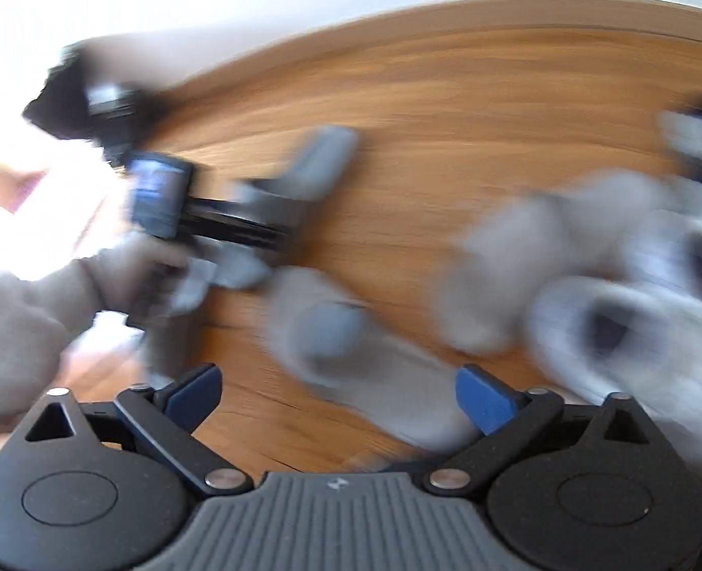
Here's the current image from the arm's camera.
What's the camera depth reading for pixel (624, 71)?
Answer:
8.1 in
Please report the distance between the lens and pixel (482, 313).
Answer:
9.2 in
how far away is pixel (221, 505) from the camera in this shot
Answer:
1.9 in
Which is nearer in depth, pixel (59, 462) or pixel (364, 446)?
Answer:
Pixel (59, 462)
Distance of pixel (109, 426) from the lens?
Answer:
2.9 in
